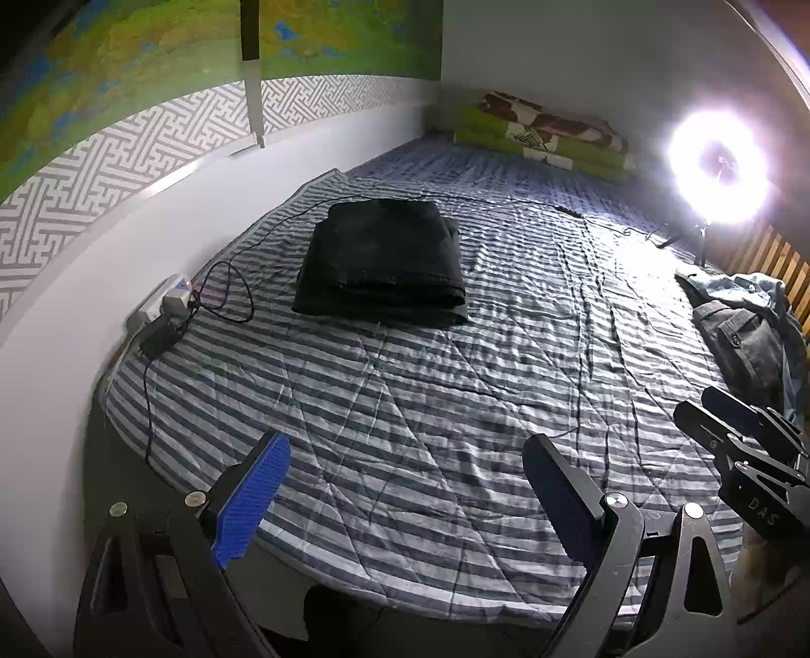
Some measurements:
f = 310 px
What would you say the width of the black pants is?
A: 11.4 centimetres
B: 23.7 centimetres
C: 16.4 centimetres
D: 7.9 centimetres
B

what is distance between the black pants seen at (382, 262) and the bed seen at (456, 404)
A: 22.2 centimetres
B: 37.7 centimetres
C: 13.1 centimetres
A

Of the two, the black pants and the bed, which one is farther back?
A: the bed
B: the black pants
B

